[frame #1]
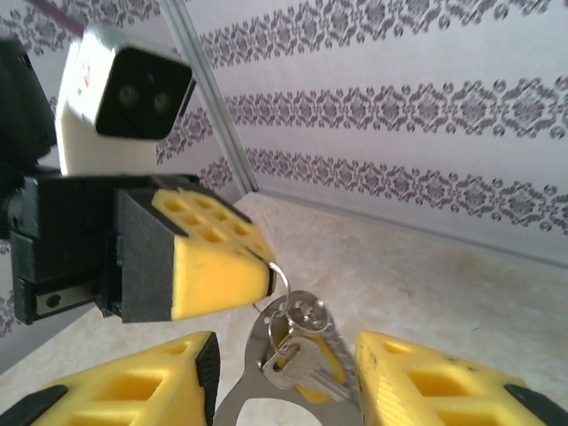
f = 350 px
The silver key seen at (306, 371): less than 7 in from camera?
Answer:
yep
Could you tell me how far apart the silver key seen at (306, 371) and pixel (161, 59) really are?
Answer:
5.7 in
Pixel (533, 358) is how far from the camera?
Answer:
14.5 in
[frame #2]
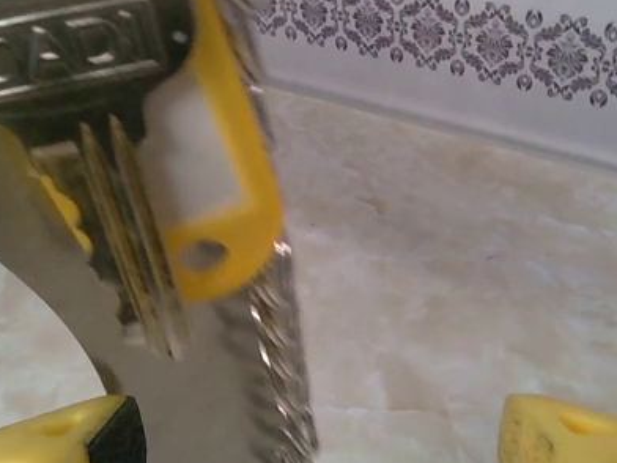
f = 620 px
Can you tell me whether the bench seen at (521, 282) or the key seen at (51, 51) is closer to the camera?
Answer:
the key
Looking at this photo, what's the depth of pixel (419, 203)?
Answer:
18.4 in
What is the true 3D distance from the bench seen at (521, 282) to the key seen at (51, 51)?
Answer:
14.8 in
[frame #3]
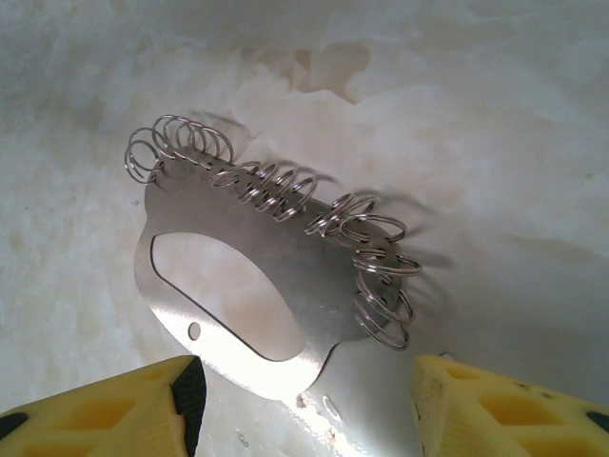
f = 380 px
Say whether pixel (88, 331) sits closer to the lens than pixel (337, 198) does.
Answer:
nope
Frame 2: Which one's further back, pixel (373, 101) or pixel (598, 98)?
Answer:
pixel (373, 101)
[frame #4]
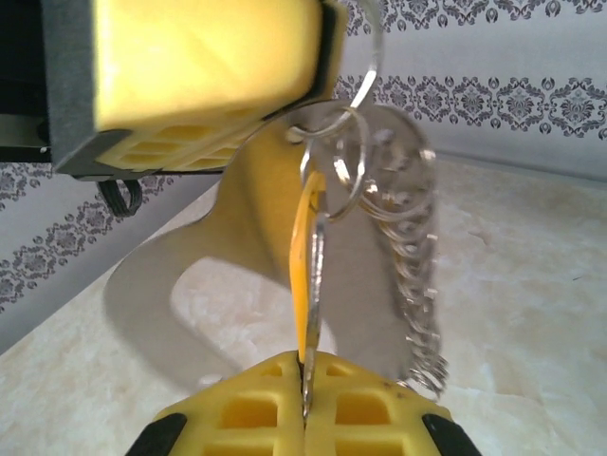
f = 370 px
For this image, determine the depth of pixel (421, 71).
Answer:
20.2 in
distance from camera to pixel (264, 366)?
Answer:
3.2 in
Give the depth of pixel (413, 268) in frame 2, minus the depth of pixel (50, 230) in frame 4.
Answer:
-8.3 in
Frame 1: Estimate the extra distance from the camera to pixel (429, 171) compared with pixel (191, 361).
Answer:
18.2 in
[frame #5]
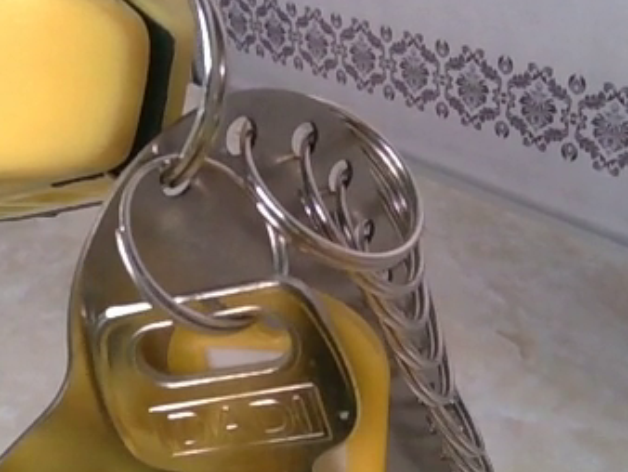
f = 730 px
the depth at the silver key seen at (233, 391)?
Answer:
3.2 in
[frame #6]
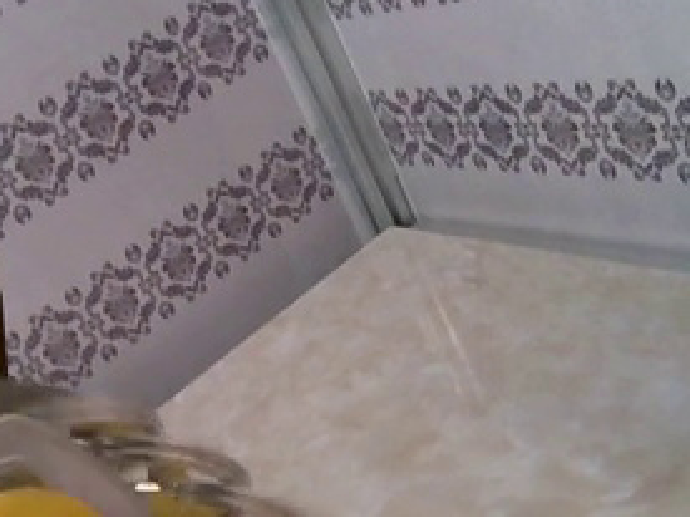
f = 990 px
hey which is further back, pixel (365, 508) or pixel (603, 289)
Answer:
pixel (603, 289)
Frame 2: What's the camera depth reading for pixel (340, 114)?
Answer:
22.5 in
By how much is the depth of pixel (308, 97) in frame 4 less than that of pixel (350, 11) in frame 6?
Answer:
28.9 in
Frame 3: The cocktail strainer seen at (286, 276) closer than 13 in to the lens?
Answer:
yep
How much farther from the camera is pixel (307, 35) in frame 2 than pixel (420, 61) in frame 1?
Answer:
6.0 in
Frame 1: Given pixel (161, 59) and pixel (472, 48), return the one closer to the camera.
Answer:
pixel (161, 59)
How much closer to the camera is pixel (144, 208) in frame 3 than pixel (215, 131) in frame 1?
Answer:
25.7 in
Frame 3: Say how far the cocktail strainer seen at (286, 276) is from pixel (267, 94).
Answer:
3.5 in
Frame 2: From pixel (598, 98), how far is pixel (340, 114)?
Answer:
8.7 in
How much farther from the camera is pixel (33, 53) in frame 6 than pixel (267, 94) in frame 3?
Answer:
21.1 in
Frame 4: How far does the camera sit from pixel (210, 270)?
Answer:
21.8 in
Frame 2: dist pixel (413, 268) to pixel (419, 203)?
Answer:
2.7 in
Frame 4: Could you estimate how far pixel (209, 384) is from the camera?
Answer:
16.0 in
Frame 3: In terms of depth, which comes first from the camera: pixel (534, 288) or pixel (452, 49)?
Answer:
pixel (534, 288)
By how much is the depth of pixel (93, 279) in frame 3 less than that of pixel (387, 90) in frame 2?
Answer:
14.9 in
